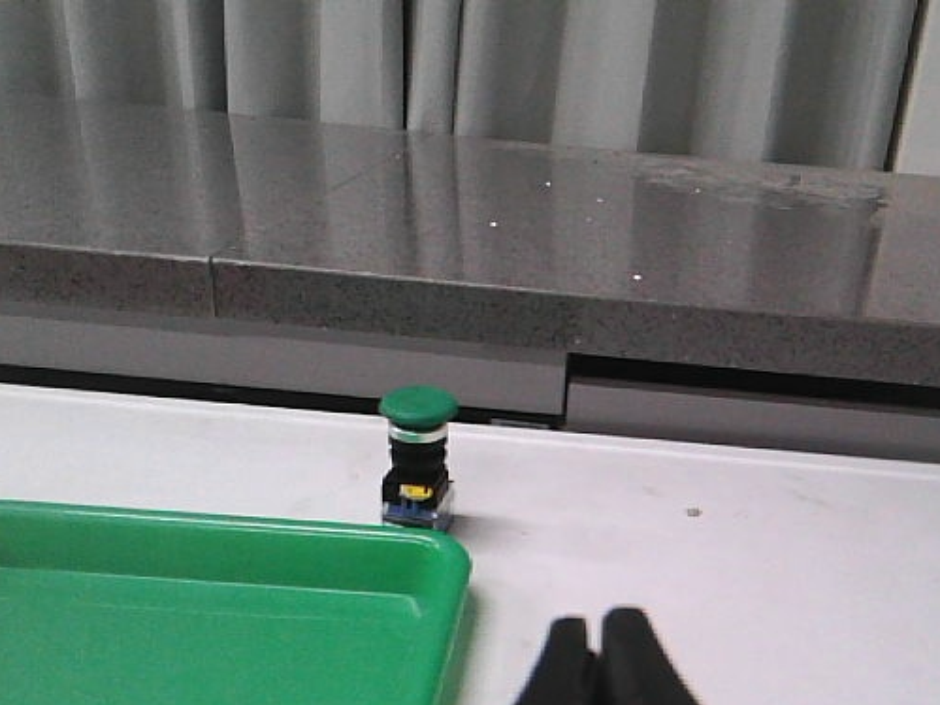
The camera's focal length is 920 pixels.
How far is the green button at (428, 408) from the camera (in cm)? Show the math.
Actual span ~ 3.7 cm
Endpoints: (381, 408), (456, 408)
Apparent span = 456 - 381 = 75 px
Distance = focal length * actual span / apparent span = 920 * 3.7 / 75 = 45.4 cm
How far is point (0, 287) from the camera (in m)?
0.60
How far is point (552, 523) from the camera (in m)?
0.52
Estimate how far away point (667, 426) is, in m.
0.63
